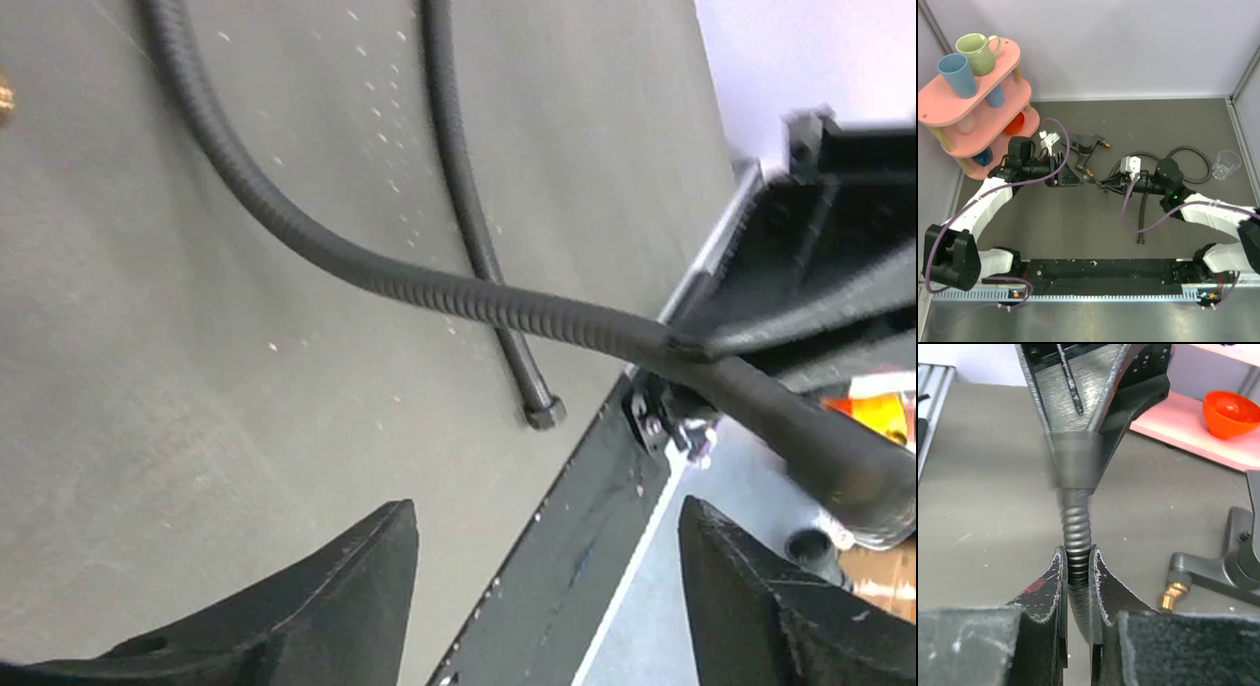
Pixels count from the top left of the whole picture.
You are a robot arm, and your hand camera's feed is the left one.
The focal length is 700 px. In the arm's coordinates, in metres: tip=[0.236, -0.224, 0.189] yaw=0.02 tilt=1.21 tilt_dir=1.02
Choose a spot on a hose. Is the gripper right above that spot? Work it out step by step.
Hose: pixel (318, 250)
Going straight down, the gripper lands at: (156, 493)
Gap right in the picture ≈ 0.024 m
Gap up in the picture ≈ 0.085 m
Picture right, in the arm's axes = (cos(yaw), sin(yaw)) = (cos(0.02), sin(0.02)) = (1.000, 0.020)
Picture up, in the arm's axes = (-sin(yaw), cos(yaw)) = (-0.020, 1.000)
Move = gap right * picture right + gap up * picture up = 0.024 * (1.000, 0.020) + 0.085 * (-0.020, 1.000) = (0.022, 0.085) m
Goal = tip + move = (0.236, -0.224) + (0.022, 0.085) = (0.258, -0.139) m
Length of the move = sqrt(0.022^2 + 0.085^2) = 0.088 m
Lined up (within 0.02 m)? 0.088 >= 0.02, so no
